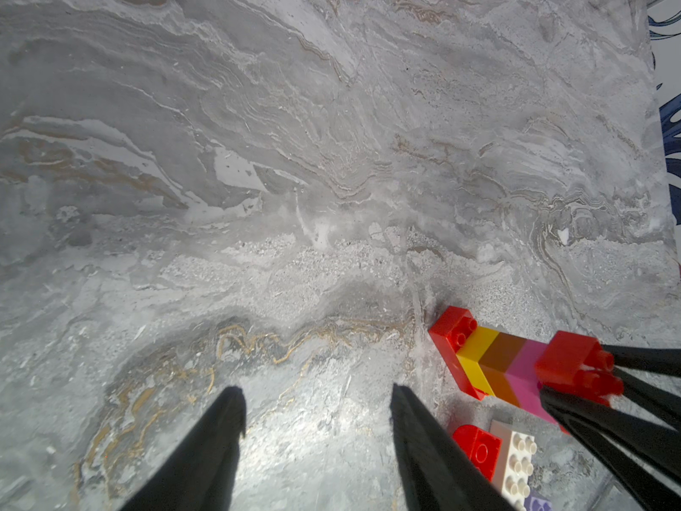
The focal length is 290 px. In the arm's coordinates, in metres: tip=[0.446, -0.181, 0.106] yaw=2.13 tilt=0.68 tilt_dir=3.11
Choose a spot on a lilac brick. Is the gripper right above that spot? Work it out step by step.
Lilac brick: at (522, 378)
Spot straight below the gripper: (258, 340)
Offset right in the image ~ 0.153 m
Offset up in the image ~ -0.024 m
Image right, in the arm's axes = (cos(yaw), sin(yaw)) = (cos(2.13), sin(2.13)) = (-0.531, 0.848)
Image up, in the arm's axes = (-sin(yaw), cos(yaw)) = (-0.848, -0.531)
Move = offset right * image right + offset up * image up = 0.153 * (-0.531, 0.848) + (-0.024) * (-0.848, -0.531) = (-0.061, 0.142) m
Target = tip + move = (0.446, -0.181) + (-0.061, 0.142) = (0.385, -0.039) m
Length of the move = sqrt((-0.061)**2 + 0.142**2) = 0.155 m
Lined up (within 0.02 m)? 0.155 >= 0.02, so no
